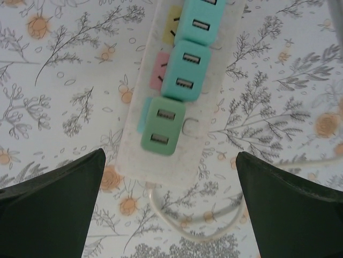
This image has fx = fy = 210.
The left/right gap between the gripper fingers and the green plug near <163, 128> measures 0.005 m left.
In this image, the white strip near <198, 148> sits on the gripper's right.
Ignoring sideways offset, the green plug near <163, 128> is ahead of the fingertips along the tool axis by 0.014 m.
